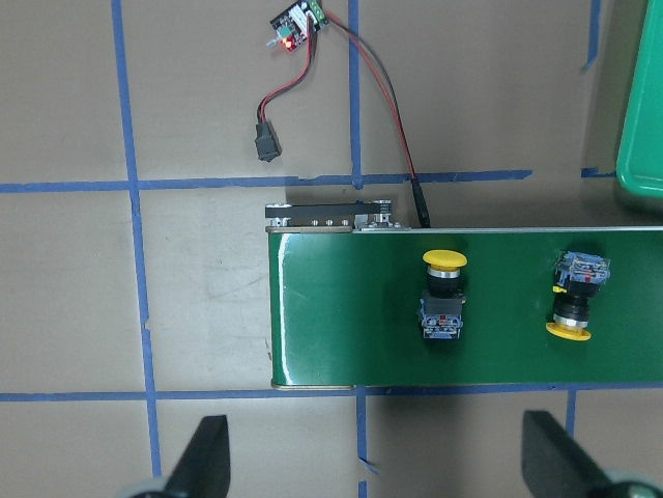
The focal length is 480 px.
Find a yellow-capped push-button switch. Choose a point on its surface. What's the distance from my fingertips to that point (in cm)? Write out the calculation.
Where the fingertips would meet: at (371, 422), depth ≈ 16.0 cm
Yellow-capped push-button switch: at (442, 259), depth ≈ 44.2 cm
Forward = object depth - fingertip depth = 44.2 - 16.0 = 28.2 cm
Right of the fingertips ≈ 8.7 cm
Down from the fingertips ≈ -4.8 cm
Straight-line distance = sqrt(forward^2 + right^2 + down^2) = sqrt(28.2^2 + 8.7^2 + (-4.8)^2) = 29.9 cm
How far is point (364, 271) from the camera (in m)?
0.451
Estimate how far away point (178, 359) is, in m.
0.549
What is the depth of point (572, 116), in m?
0.502
